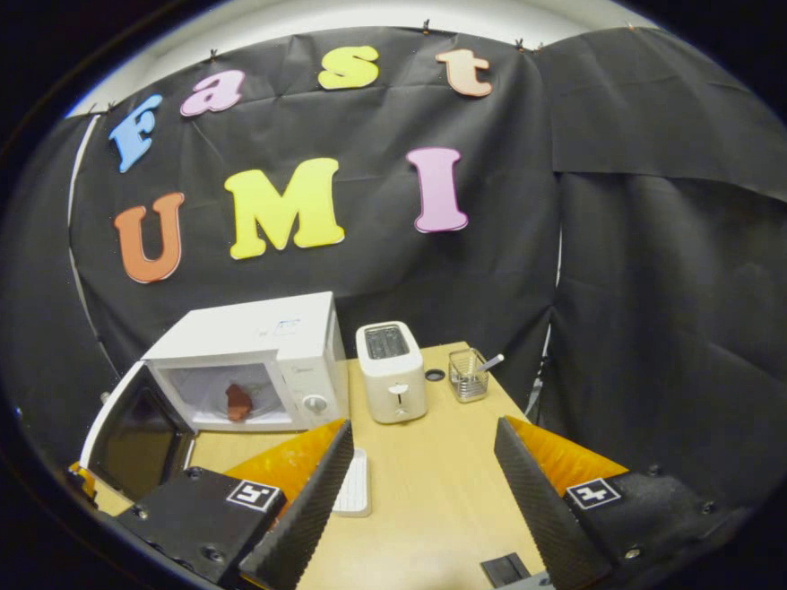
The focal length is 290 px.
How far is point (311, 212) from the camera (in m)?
0.782
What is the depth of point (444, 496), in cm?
40.5
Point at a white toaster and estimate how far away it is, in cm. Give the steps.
Location: (392, 362)
Endpoints: (363, 377), (423, 365)
Apparent size = sqrt((423 - 363)**2 + (377 - 365)**2) = 61 px
Real size ~ 12.1 cm
Depth = focal length * real size / apparent size = 290 * 12.1 / 61 = 57.5 cm
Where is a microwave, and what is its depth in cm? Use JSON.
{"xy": [248, 356], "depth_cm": 44.0}
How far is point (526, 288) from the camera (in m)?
1.022
